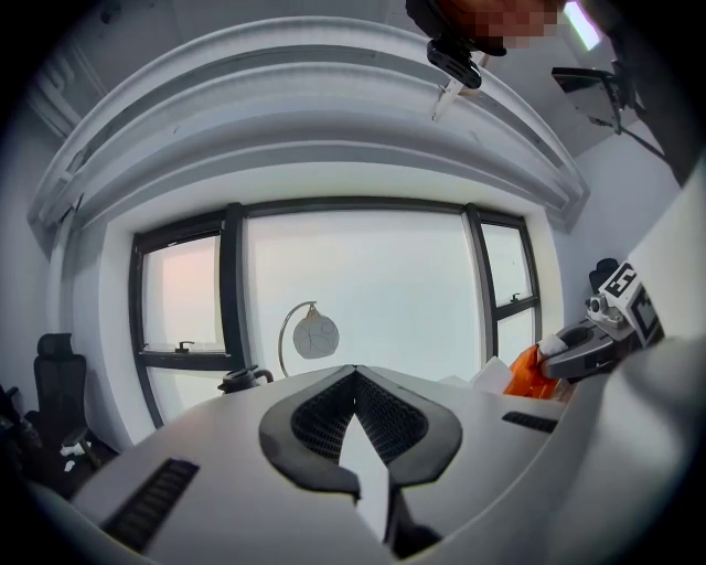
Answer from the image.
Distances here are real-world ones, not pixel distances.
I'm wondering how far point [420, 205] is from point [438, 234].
9.7 in
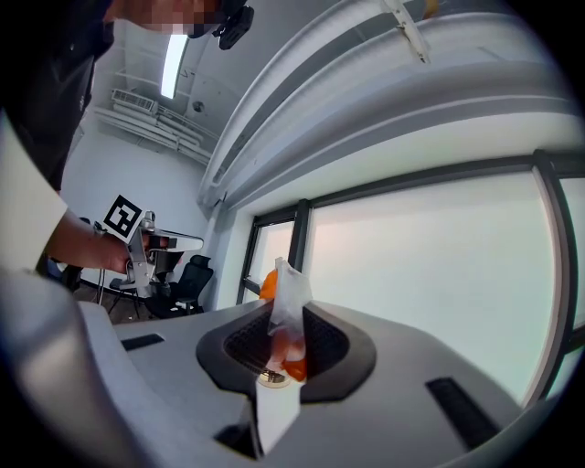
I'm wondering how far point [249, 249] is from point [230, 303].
29.8 in
